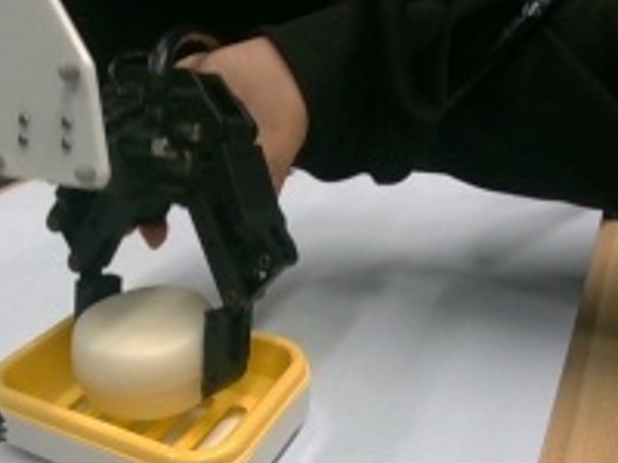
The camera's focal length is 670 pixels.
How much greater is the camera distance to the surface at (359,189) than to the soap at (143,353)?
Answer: 13.5 inches
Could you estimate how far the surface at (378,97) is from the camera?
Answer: 13.0 inches
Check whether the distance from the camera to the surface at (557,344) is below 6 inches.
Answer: no
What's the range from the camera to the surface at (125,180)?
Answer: 10.6 inches
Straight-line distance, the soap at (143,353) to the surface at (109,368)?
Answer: 0.6 inches
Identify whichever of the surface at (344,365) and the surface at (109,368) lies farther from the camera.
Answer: the surface at (344,365)
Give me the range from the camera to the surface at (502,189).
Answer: 14.4 inches
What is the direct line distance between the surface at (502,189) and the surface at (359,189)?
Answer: 9.9 inches
